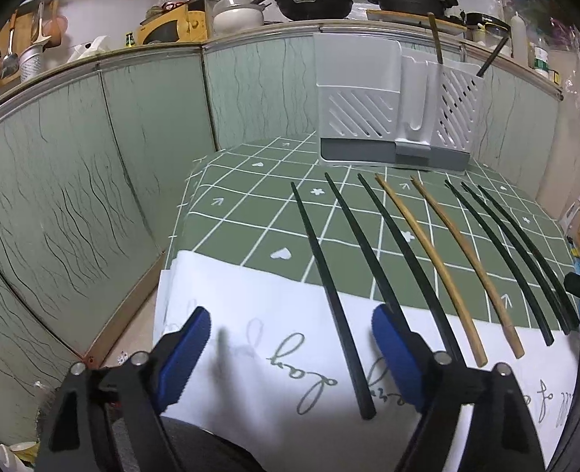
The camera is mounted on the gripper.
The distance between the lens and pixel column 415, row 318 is 0.132m.
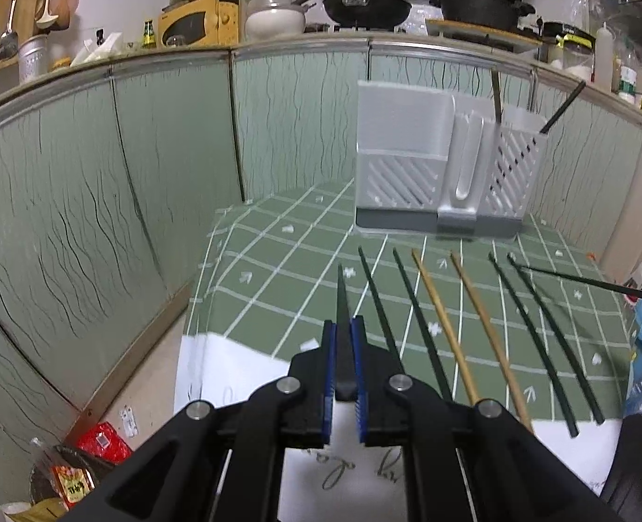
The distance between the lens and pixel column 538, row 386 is 0.176m.
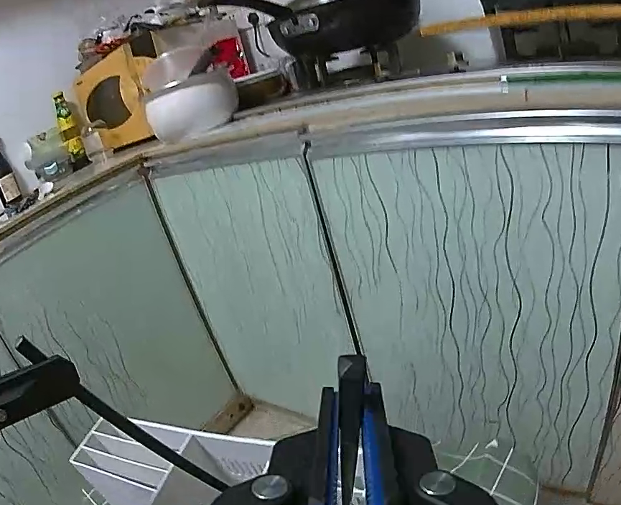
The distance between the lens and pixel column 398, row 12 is 0.743m.
